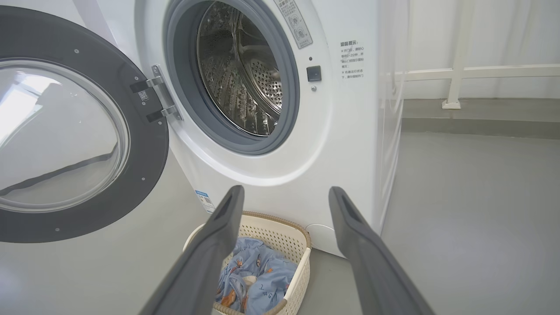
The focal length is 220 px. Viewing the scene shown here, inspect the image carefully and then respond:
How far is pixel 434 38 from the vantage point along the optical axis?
0.931m

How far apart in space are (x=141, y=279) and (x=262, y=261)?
1.326 feet

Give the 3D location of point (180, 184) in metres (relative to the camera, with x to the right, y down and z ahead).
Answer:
(-0.505, 0.048, 1.094)

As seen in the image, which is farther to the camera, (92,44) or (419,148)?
(419,148)

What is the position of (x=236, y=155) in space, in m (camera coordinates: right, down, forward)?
(-0.110, -0.050, 0.550)

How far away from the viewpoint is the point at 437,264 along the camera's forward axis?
1.644ft

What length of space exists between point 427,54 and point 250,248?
1.157 metres

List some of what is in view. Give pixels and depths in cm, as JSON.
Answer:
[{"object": "basket", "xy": [280, 232], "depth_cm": 56.4}, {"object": "white railing", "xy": [459, 74], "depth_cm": 92.0}]

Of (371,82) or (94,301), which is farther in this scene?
(94,301)

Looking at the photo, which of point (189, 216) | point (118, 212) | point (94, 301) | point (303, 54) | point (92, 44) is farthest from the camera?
point (189, 216)

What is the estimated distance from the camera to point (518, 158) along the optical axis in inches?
28.59

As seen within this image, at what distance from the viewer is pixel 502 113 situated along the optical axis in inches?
34.24

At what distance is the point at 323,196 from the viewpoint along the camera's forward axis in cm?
45.1

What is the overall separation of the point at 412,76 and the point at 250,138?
3.080 feet

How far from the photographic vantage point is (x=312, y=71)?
1.088 ft

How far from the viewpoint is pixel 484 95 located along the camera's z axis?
1013mm

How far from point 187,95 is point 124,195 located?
0.975 feet

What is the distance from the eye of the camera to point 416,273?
495mm
